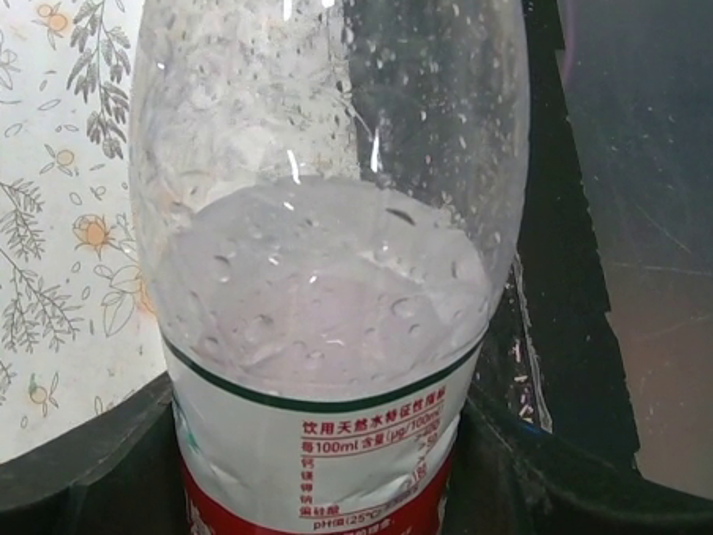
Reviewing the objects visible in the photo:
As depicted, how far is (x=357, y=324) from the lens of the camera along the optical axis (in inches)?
2.95

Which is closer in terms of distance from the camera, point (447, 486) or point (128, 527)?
point (128, 527)

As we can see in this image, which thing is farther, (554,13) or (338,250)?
(554,13)

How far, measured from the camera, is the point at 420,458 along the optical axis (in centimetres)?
9.2

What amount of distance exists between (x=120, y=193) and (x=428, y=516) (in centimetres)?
28.8

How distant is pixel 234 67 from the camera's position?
0.240 ft

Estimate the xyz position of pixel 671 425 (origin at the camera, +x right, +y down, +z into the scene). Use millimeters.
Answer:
(181, 91, 358)

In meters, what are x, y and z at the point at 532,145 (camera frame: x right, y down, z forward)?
(0.110, -0.076, 0.399)

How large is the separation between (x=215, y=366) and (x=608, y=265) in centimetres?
34.8

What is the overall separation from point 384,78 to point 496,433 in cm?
5.8

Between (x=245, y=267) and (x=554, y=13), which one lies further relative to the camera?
(x=554, y=13)

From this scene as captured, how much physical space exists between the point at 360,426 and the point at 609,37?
434 mm

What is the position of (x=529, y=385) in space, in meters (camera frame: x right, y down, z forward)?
(0.097, 0.067, 0.352)

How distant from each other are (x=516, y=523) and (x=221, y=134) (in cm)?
6.3

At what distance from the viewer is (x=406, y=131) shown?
0.073m

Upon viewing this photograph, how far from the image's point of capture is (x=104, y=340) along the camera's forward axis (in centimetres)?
31.6

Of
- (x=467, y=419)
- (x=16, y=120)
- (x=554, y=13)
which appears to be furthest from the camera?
(x=554, y=13)

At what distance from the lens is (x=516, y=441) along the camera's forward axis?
9.5 cm

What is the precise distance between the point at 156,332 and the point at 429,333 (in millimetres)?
270

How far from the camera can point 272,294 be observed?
0.074 metres

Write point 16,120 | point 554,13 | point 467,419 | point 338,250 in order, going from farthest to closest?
1. point 554,13
2. point 16,120
3. point 467,419
4. point 338,250

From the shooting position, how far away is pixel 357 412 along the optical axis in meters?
0.079

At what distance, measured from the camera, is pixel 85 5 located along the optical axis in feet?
1.224
